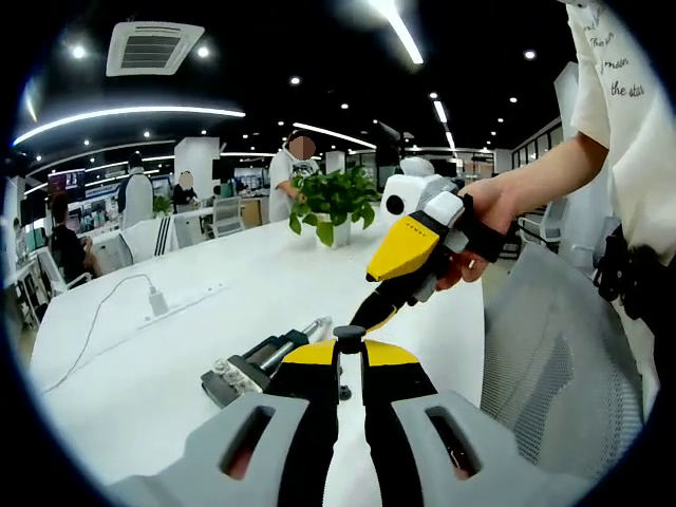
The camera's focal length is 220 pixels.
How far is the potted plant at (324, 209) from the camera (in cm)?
78.4
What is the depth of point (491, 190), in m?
0.187
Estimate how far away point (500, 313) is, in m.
0.310
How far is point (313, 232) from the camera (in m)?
1.067
